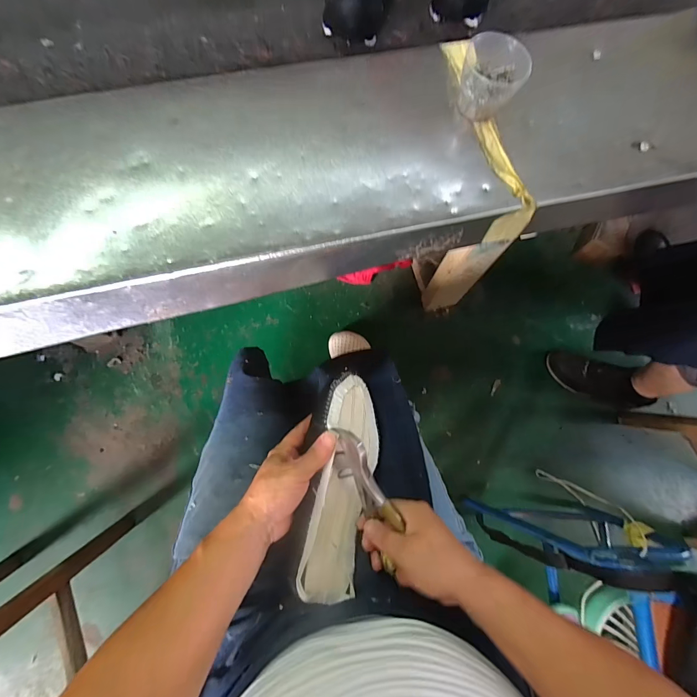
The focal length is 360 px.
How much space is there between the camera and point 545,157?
0.375 metres

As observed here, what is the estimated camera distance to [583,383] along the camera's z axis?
0.996 metres

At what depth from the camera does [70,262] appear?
0.324 meters

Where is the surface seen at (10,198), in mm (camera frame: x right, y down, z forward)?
(-319, -141, 339)

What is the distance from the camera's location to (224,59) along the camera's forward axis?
445 millimetres

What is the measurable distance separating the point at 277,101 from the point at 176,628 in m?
0.501

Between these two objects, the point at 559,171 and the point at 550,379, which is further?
the point at 550,379

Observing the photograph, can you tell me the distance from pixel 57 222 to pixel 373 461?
0.408 meters

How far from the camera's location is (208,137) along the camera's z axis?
36.8 cm

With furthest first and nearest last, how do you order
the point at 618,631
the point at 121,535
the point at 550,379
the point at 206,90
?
the point at 550,379
the point at 121,535
the point at 618,631
the point at 206,90

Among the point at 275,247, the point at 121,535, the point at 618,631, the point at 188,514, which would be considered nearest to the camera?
the point at 275,247

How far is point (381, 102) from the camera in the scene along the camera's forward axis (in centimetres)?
38.5

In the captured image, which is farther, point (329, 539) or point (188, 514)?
point (188, 514)

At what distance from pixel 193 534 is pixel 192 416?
58.8 cm

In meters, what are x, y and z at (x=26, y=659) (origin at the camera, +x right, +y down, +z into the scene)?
(-0.749, 0.725, 0.836)

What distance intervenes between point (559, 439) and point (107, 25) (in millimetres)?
1260

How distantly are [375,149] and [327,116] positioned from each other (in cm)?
6.5

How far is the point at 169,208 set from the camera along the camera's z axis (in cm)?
34.7

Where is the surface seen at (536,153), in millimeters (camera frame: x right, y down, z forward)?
(197, -204, 376)

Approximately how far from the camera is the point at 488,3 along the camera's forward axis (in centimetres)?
47.0

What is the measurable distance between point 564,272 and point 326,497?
1.067 m

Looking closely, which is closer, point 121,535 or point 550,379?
point 121,535

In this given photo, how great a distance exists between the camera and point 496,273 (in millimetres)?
1076
